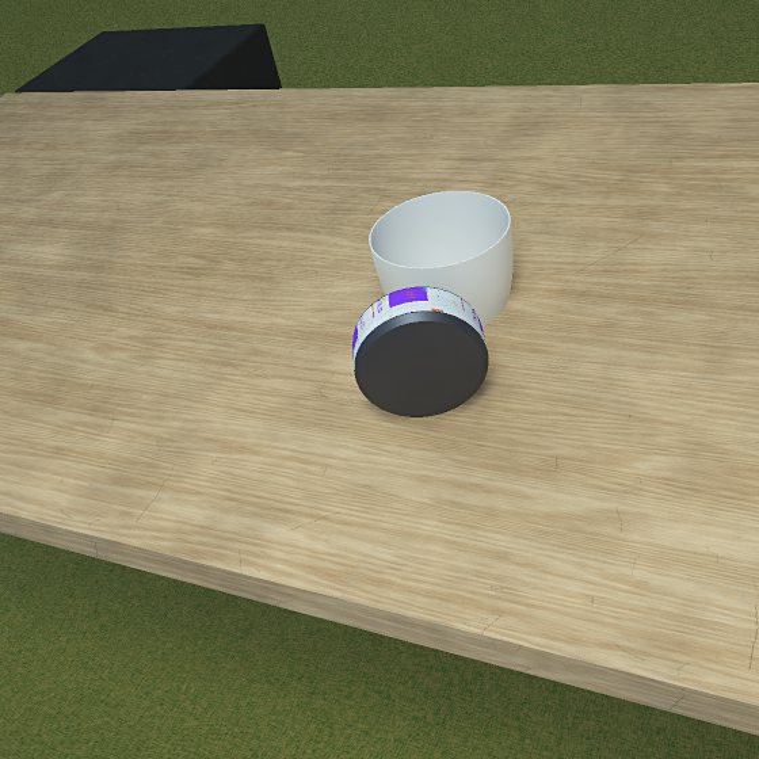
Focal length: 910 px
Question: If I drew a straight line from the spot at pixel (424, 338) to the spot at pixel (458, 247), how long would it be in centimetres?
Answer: 18.2 cm

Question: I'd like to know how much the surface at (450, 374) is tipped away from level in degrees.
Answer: 90°

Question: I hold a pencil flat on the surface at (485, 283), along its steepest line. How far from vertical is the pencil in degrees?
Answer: 4°

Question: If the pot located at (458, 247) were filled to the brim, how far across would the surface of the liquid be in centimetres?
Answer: 10.0 cm

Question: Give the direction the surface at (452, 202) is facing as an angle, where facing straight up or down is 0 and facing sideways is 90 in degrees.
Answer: 89°

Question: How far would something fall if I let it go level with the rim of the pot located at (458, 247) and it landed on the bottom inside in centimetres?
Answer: 6.2 cm

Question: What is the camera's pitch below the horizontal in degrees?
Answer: 39°

